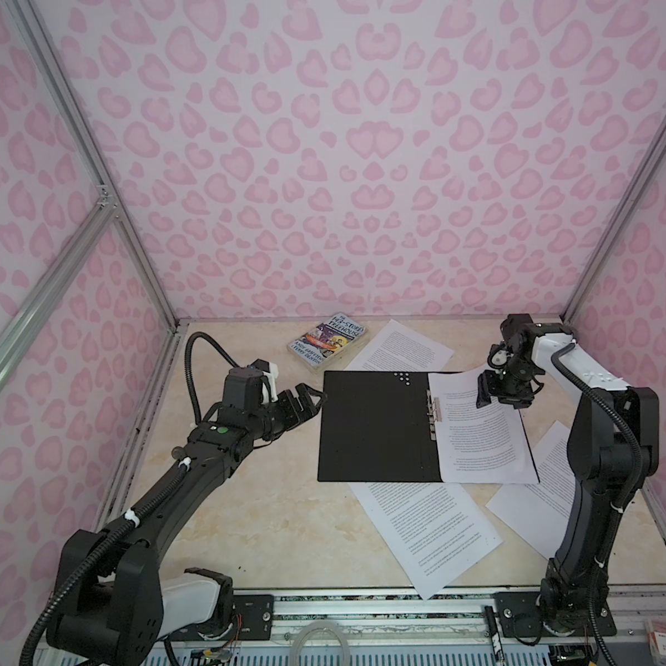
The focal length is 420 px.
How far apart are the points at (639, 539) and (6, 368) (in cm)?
118.9
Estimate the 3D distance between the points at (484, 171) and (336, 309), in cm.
53.9
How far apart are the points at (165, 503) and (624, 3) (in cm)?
106.9
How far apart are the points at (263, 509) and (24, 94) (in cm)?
88.8
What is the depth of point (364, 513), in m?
0.874
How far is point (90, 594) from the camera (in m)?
0.410
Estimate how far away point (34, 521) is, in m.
0.748
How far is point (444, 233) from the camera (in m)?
1.064
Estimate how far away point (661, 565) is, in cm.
81.3
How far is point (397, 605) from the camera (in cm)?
76.4
